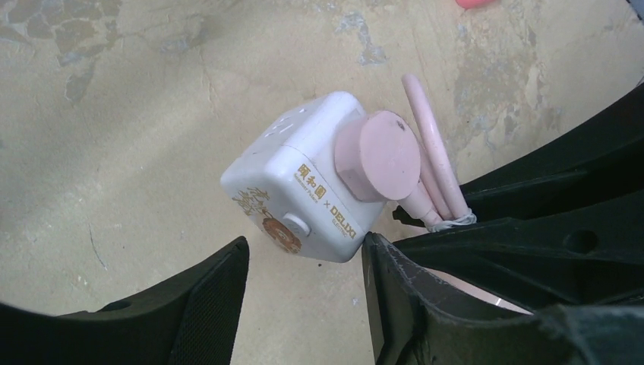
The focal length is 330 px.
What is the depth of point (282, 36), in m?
0.289
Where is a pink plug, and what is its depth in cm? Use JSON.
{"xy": [377, 156], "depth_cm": 12.2}
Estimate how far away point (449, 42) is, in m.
0.340
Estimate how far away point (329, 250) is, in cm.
13.6
